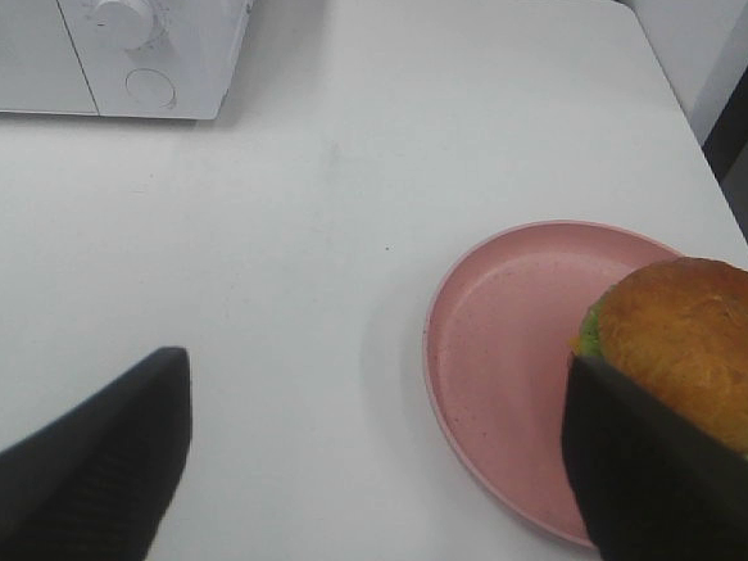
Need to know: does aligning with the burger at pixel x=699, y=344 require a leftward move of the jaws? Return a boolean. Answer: false
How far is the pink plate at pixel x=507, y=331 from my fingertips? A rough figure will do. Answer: The pink plate at pixel x=507, y=331 lies roughly 30 cm from the fingertips.
